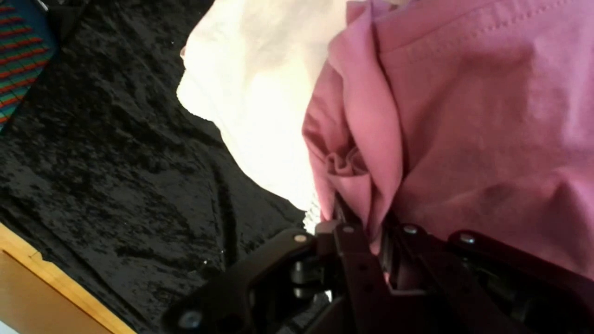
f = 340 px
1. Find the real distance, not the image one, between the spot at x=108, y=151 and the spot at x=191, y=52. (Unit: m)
0.207 m
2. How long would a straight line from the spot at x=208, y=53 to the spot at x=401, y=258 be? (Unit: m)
0.193 m
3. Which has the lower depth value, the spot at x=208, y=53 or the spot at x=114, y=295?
The spot at x=208, y=53
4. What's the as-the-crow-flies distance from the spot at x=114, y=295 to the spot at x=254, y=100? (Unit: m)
0.502 m
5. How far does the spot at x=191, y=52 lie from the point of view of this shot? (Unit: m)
0.243 m
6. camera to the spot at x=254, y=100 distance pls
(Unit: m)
0.224 m
